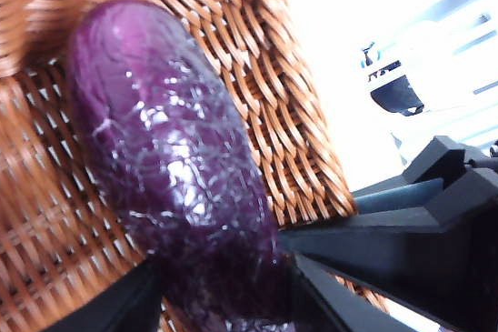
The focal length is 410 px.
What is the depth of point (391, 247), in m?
0.16
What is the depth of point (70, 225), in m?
0.16
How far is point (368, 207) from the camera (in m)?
0.19
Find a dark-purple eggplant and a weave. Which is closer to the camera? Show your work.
Dark-purple eggplant: at (174, 162), depth ≈ 9.9 cm
Weave: at (10, 226), depth ≈ 15.1 cm
Depths: 9.9 < 15.1
Closer: dark-purple eggplant
